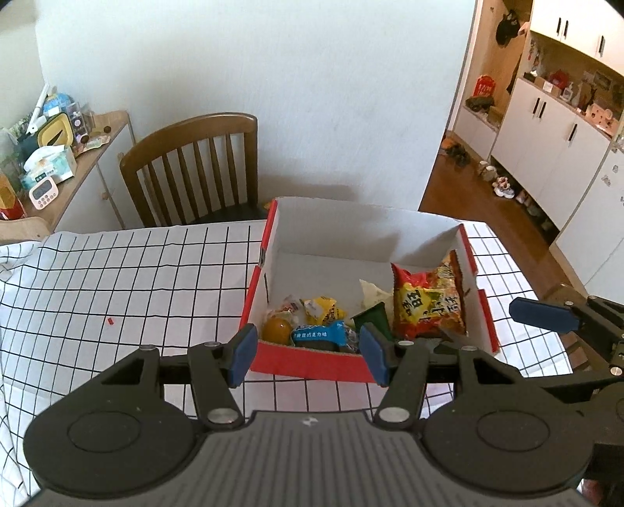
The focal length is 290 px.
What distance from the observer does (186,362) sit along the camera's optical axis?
0.087 metres

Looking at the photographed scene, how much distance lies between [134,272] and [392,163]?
3.624 feet

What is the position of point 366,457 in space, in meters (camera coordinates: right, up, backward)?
(0.011, -0.038, -0.047)

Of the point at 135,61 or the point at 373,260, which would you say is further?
the point at 135,61

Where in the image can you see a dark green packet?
(374, 318)

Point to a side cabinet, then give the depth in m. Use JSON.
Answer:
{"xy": [78, 171], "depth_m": 0.585}

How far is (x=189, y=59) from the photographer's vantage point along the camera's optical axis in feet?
2.394

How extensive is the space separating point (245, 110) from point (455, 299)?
93.4cm

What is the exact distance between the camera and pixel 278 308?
39.8 cm

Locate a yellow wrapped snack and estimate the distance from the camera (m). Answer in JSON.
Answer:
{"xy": [324, 308], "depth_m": 0.359}

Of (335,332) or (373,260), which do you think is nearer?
(335,332)

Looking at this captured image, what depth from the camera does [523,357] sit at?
35.2cm

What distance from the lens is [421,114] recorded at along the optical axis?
101.6cm

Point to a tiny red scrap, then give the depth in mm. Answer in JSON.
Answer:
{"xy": [110, 320], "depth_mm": 357}

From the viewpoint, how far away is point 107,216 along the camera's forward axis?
2.346 ft

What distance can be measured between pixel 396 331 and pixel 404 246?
152 mm

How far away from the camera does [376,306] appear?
0.337m

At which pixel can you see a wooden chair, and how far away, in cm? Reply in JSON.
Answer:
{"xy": [195, 171], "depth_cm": 88.3}

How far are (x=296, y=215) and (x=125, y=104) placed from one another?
0.892 metres

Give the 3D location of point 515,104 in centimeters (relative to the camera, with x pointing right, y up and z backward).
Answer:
(163.9, 123.0, -162.5)

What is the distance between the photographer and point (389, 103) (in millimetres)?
974

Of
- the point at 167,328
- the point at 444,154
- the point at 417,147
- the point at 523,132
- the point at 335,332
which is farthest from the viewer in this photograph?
the point at 444,154

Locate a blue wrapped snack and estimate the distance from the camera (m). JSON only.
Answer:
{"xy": [320, 335], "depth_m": 0.327}
